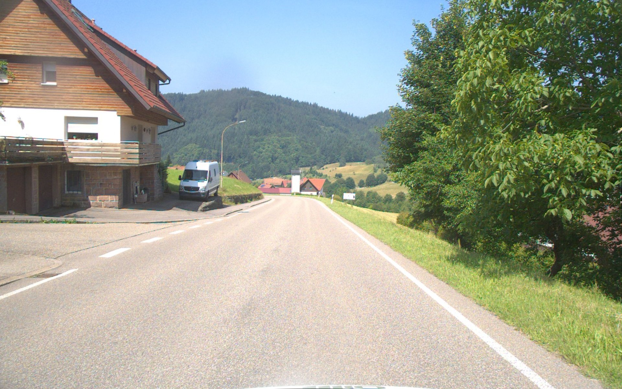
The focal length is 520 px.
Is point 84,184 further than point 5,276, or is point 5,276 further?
point 84,184

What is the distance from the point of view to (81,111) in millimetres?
27434

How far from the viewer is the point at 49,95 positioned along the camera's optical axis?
88.9 feet

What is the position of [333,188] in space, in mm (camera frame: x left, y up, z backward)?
(-1793, 249, -54497)

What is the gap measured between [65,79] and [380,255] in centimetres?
2181

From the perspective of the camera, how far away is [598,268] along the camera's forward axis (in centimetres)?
1155

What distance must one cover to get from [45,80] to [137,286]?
22707 millimetres

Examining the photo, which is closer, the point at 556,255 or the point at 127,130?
the point at 556,255

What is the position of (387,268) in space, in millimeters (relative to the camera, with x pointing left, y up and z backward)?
(-1421, -1459, -10351)

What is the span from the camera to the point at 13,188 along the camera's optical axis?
893 inches

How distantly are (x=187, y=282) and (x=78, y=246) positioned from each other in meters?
5.46

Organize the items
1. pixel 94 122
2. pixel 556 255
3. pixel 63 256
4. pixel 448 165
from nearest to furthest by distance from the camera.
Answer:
pixel 63 256, pixel 556 255, pixel 448 165, pixel 94 122

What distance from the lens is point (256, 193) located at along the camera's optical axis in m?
71.0

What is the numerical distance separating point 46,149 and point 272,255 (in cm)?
1710

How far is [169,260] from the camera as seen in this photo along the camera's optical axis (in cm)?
1099

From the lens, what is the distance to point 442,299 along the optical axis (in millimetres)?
7421

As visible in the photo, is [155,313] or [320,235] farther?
[320,235]

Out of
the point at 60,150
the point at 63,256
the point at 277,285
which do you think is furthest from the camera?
the point at 60,150

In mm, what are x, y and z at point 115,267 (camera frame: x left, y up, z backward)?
(3819, -1388, -9945)

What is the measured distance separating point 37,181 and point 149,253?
15.6m

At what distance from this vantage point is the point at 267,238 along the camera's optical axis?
646 inches

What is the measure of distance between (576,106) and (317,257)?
6295 mm

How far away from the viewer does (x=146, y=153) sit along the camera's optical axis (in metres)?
31.9
